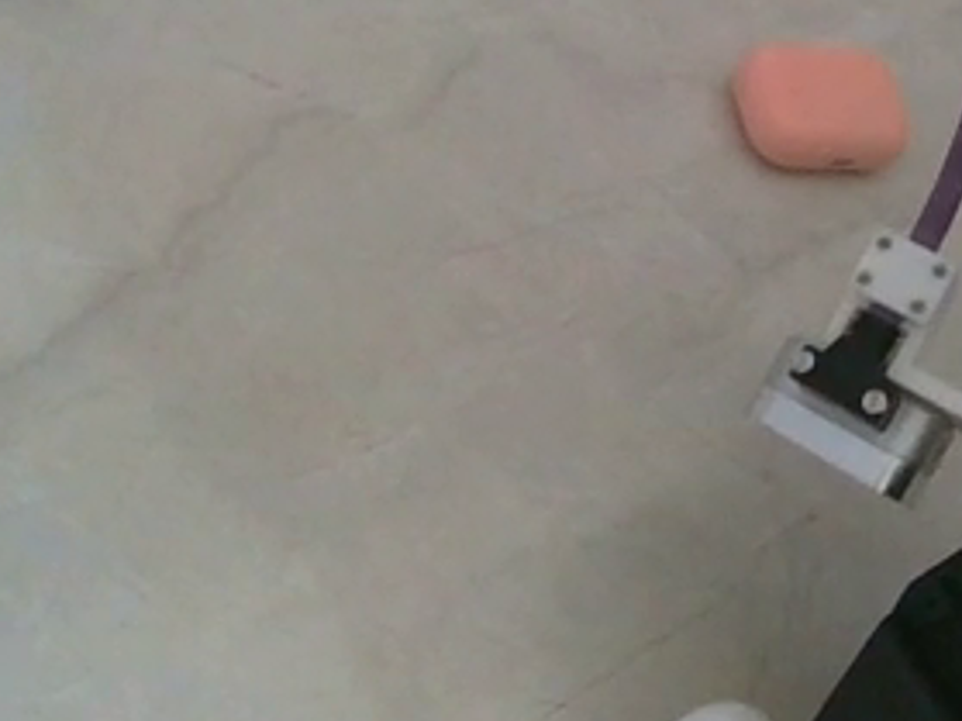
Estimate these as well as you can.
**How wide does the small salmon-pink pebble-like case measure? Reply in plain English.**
The small salmon-pink pebble-like case has a width of 2.3 in.

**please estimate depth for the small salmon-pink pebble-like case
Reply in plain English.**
The small salmon-pink pebble-like case is at a depth of 17.5 in.

